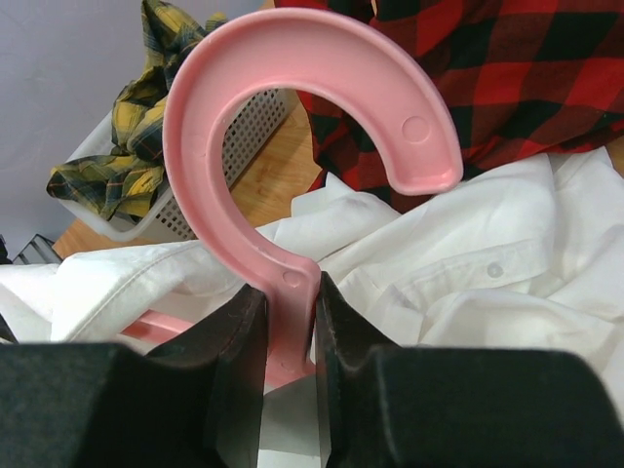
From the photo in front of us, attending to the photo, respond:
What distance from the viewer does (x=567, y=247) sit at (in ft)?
1.092

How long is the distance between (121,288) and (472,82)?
0.319 meters

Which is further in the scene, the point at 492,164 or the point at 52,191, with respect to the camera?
the point at 52,191

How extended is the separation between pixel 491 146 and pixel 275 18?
33.8cm

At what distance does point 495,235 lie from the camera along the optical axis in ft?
1.101

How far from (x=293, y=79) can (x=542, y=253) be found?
29.6 centimetres

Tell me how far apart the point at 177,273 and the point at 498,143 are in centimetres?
32.2

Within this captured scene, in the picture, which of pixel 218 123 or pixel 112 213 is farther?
pixel 112 213

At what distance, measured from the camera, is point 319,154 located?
16.86 inches

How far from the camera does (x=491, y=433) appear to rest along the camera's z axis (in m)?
0.030

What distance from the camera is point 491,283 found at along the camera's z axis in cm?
31.6

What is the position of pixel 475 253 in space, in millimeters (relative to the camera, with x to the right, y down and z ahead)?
(142, 19, 324)

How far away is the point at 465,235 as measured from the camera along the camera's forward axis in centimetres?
35.0

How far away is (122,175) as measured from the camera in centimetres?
47.2

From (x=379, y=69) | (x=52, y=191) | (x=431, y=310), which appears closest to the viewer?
(x=379, y=69)

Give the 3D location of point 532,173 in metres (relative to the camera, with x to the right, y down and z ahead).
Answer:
(0.205, -0.054, 0.345)

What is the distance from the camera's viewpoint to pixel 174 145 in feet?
0.333

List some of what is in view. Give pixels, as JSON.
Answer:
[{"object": "pink hanger", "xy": [198, 141]}]
